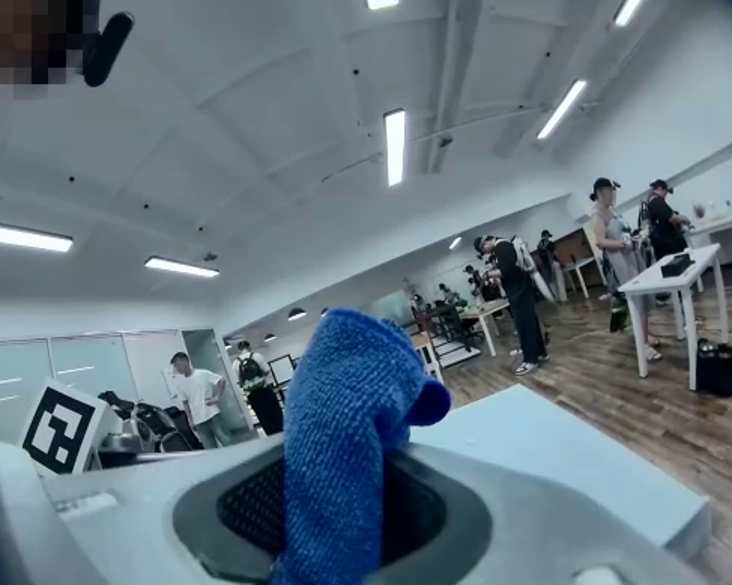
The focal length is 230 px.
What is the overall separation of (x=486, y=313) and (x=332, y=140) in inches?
131.96

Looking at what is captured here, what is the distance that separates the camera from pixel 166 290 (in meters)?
3.20

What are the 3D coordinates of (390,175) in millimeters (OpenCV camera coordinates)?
(312, -1439, 2685)

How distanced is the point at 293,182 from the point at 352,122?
4.057ft

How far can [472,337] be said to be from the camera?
16.074 feet

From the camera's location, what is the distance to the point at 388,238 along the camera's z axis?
160.76 inches

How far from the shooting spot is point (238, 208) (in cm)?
320.6

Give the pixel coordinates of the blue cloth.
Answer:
(338,444)

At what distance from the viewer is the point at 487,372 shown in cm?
281.2

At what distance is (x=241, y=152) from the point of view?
2.37 meters

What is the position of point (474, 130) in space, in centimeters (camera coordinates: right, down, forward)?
(183.5, -272.1, 330.9)

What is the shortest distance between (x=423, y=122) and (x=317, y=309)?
14.366 ft

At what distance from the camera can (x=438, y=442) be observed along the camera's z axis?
0.65 m

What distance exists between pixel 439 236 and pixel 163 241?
4.59 meters

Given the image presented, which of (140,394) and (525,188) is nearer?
(140,394)

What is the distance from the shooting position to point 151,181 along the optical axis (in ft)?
6.31

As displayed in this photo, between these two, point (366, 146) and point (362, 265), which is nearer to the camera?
point (366, 146)

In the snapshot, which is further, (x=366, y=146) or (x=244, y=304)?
(x=244, y=304)
